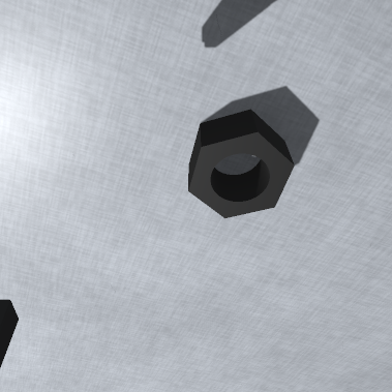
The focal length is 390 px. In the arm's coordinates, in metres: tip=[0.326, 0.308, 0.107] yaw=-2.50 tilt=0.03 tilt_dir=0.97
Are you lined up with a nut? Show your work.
Nut: pixel (244, 185)
Spot straight below the gripper: (206, 164)
Offset right in the picture ≈ 0.018 m
Offset up in the picture ≈ -0.018 m
Picture right, in the arm's axes = (cos(yaw), sin(yaw)) = (cos(-2.50), sin(-2.50)) = (-0.801, -0.598)
Picture up, in the arm's axes = (-sin(yaw), cos(yaw)) = (0.598, -0.801)
Move = offset right * picture right + offset up * picture up = 0.018 * (-0.801, -0.598) + (-0.018) * (0.598, -0.801) = (-0.025, 0.004) m
Goal = tip + move = (0.326, 0.308) + (-0.025, 0.004) = (0.301, 0.312) m
Length of the move = sqrt((-0.025)^2 + 0.004^2) = 0.025 m
Lined up (within 0.02 m)? 0.025 >= 0.02, so no
